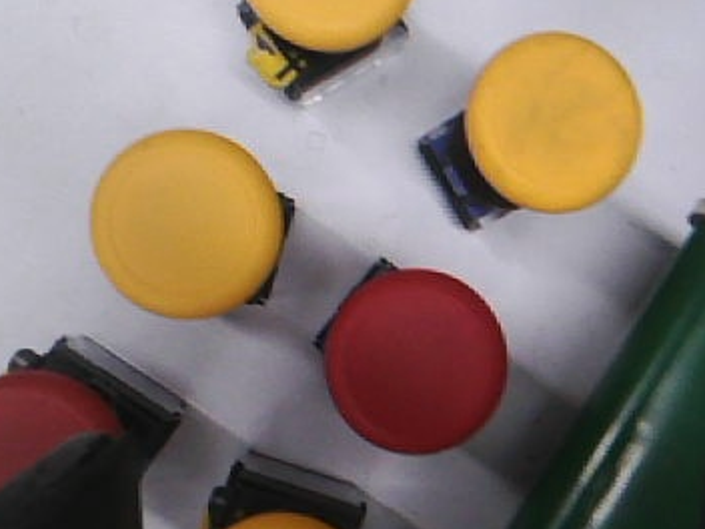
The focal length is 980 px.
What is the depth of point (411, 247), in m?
0.277
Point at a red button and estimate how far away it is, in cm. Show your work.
Pixel: (417, 363)
Edge pixels: (416, 269), (416, 451)
Size in pixels = 451 − 269 = 182 px
True size ≈ 3.8 cm
Depth = focal length × true size / size in pixels = 980 × 3.8 / 182 = 20.5 cm
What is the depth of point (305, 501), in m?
0.241
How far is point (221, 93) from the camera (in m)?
0.271
